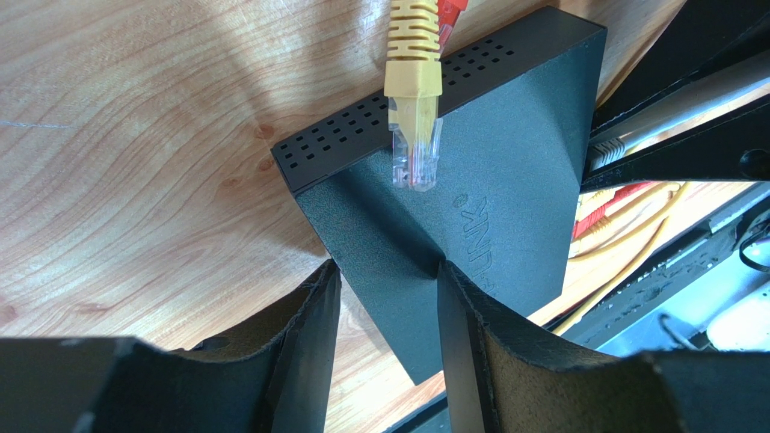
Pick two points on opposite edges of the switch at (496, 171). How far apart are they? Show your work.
True size ≈ 9.8 cm
Edge pixels: (340, 268), (592, 112)
Size in the image = √((592 − 340)² + (268 − 112)²) = 296 px
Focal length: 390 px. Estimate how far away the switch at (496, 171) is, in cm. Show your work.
Distance = focal length × true size ÷ size in the image = 390 × 9.8 ÷ 296 = 12.9 cm
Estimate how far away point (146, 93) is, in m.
0.091
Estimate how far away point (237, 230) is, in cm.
12.7
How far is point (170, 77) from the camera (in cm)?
9.1
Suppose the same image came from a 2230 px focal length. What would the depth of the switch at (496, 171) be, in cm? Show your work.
Distance = focal length × true size ÷ size in the image = 2230 × 9.8 ÷ 296 = 73.8 cm
